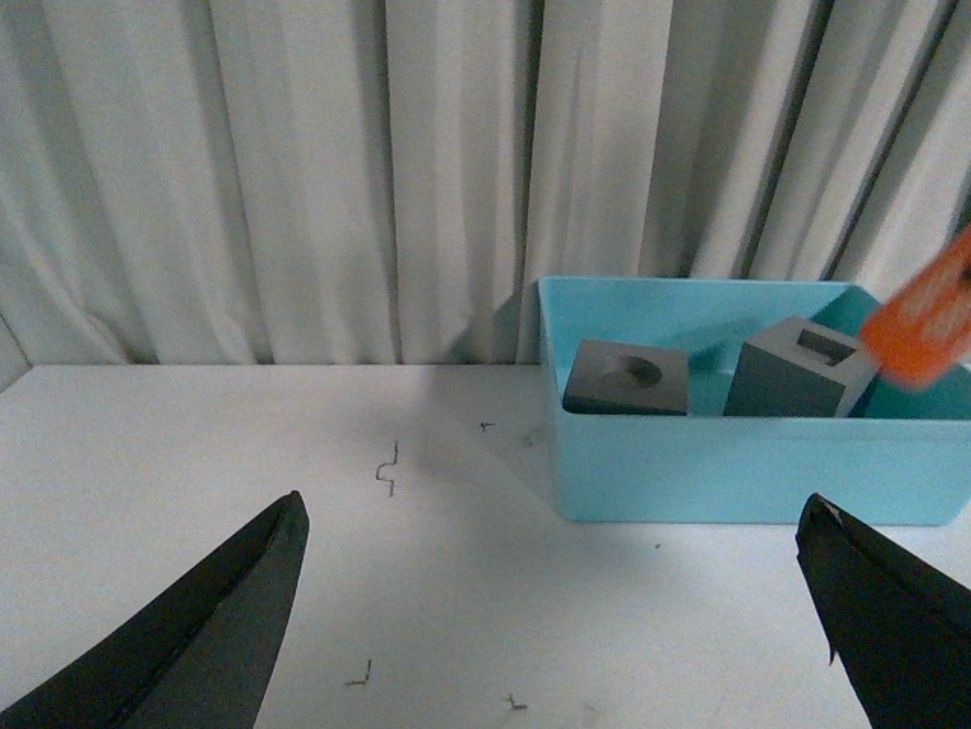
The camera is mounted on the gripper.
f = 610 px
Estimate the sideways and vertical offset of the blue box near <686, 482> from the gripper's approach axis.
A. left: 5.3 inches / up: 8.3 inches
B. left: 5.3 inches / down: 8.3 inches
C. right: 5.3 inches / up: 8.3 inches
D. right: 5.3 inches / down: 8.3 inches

D

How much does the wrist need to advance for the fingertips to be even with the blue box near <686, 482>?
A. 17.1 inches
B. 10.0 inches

B

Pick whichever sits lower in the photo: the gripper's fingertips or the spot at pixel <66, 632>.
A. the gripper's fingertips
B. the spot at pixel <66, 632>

B

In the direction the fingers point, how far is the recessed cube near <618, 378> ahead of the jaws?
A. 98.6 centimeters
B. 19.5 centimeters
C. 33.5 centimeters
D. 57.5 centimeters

C

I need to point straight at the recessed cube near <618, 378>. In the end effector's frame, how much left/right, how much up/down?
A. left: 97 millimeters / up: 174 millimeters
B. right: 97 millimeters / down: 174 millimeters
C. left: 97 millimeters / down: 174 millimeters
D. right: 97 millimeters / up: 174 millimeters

B

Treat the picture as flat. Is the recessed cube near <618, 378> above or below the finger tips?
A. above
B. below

A

